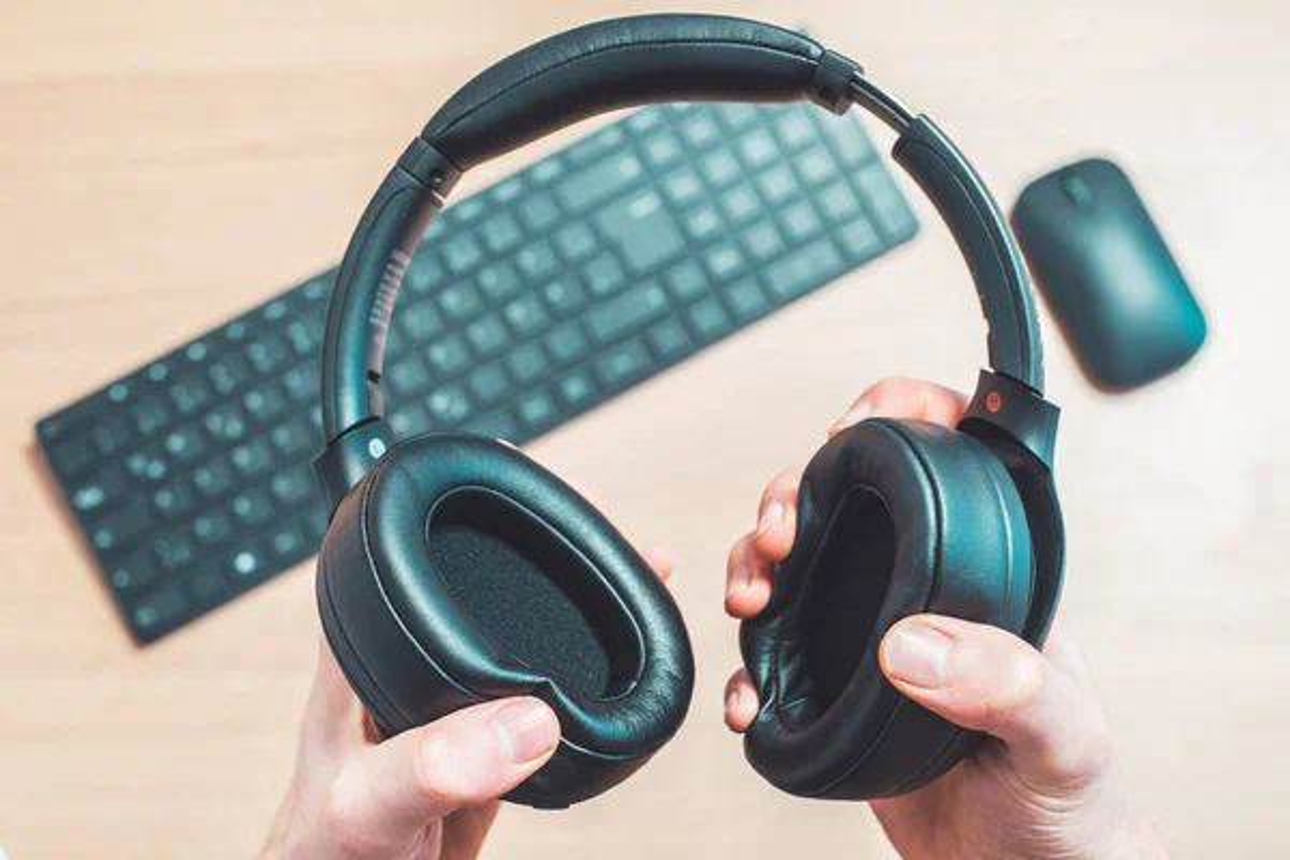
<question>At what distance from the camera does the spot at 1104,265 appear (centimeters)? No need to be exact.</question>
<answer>about 61 centimeters</answer>
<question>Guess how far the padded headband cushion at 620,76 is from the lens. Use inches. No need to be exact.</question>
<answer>about 20 inches</answer>
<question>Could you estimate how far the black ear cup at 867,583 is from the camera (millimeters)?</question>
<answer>about 515 millimeters</answer>
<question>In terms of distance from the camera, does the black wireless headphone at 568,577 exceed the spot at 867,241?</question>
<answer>no</answer>
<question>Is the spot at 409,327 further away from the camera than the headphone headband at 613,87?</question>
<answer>yes</answer>
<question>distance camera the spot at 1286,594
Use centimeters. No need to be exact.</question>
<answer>about 60 centimeters</answer>
